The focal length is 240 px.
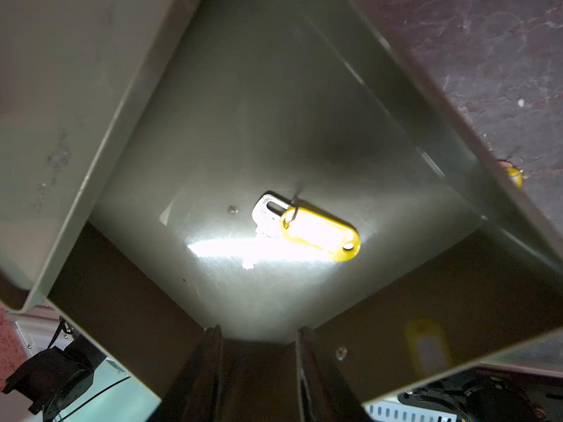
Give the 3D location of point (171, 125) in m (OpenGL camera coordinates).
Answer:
(-0.066, 0.048, -0.134)

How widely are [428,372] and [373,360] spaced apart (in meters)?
0.026

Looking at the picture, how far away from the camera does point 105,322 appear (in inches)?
5.39

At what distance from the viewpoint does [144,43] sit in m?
0.067

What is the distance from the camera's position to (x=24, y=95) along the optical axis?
0.080 m

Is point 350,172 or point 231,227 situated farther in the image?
point 231,227

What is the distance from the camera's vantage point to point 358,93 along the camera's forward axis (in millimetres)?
118

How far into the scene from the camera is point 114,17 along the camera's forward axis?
0.066m

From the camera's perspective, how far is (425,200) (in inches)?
5.25

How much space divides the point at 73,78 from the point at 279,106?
0.087m

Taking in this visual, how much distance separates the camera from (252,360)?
0.627 ft

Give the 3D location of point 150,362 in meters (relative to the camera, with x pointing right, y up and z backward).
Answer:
(-0.084, -0.090, -0.144)

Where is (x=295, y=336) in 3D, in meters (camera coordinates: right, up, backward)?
(0.010, -0.086, -0.179)

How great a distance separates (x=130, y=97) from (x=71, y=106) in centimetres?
2.7

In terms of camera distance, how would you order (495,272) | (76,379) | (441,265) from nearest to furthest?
(495,272)
(441,265)
(76,379)

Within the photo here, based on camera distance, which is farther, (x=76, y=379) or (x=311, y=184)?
(x=76, y=379)

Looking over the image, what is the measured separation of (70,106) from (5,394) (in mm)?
448

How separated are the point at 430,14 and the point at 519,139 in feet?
0.441

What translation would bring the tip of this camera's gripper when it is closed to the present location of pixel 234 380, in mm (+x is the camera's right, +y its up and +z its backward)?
(-27, -73, -86)

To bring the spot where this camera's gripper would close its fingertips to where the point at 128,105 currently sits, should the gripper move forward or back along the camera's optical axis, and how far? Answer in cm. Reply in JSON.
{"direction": "back", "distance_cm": 2.1}

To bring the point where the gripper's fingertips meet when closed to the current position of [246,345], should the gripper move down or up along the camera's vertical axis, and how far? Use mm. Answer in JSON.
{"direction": "down", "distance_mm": 52}

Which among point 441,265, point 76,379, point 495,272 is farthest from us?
point 76,379

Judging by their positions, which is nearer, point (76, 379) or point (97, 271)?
point (97, 271)

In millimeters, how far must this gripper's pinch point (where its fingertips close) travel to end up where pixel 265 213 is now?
69

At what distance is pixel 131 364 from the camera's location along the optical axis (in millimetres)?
135

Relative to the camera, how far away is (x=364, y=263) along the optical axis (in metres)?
0.150

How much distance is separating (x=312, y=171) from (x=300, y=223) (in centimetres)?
2.9
